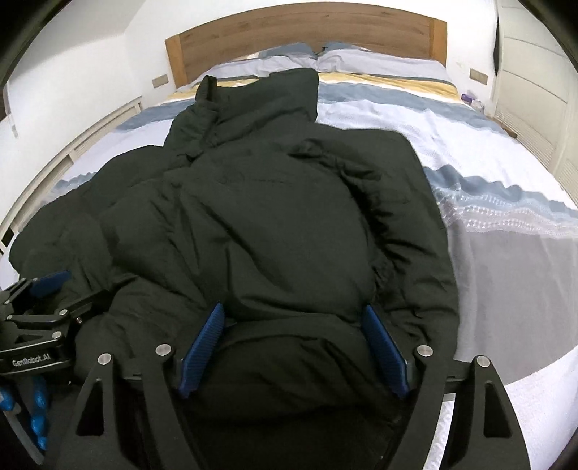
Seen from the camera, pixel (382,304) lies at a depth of 4.3 inches.
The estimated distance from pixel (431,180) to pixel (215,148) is 10.6 inches.
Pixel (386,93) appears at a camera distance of 21.4 inches.
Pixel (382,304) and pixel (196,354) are 3.6 inches apart.
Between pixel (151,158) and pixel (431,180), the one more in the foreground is pixel (431,180).
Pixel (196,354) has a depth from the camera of 2.9 inches.
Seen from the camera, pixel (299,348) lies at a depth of 3.5 inches.
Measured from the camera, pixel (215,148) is 9.8 inches away.
